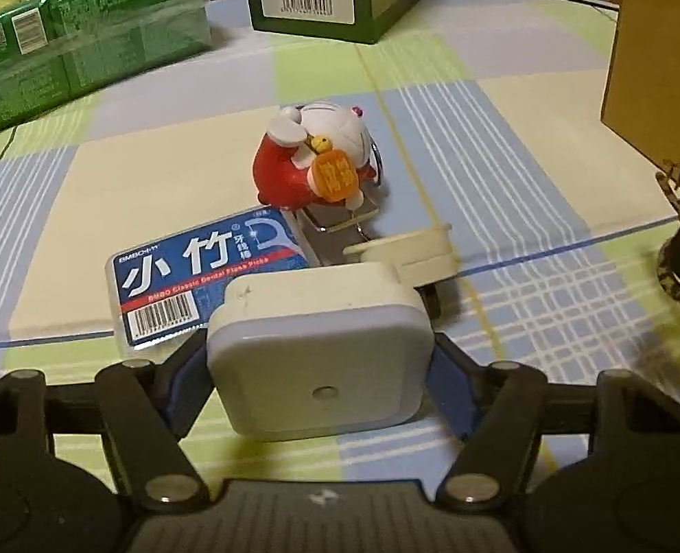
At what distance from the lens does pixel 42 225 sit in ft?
0.87

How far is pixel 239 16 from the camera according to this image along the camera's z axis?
47.2 cm

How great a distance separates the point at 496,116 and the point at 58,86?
33.8 cm

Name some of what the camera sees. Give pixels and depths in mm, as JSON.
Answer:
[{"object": "table", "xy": [508, 124], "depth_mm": 312}, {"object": "shrink-wrapped green carton pack", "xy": [62, 42], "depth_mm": 327}, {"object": "white square charger", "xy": [320, 357], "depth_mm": 135}, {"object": "blue dental floss pick box", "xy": [206, 275], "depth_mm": 194}, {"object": "cream plug adapter", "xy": [416, 254], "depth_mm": 186}]

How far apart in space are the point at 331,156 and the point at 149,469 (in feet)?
0.52

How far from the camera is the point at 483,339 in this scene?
205 millimetres

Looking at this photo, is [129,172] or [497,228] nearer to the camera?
[497,228]

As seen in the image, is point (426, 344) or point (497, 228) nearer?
point (426, 344)

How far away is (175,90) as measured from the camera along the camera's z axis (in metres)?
0.37

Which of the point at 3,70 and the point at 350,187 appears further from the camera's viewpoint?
the point at 3,70

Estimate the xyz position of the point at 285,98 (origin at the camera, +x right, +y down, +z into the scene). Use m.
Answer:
(-0.038, -0.126, 0.347)

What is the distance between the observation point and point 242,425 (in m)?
0.15

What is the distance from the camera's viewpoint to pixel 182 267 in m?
0.20

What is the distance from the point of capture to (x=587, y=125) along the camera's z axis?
30.9cm

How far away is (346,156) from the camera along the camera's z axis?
21.3 centimetres

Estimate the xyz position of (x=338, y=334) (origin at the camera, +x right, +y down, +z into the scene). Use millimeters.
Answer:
(0, 15, 129)

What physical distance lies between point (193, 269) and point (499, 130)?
215 millimetres

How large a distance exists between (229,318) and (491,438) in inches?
3.07
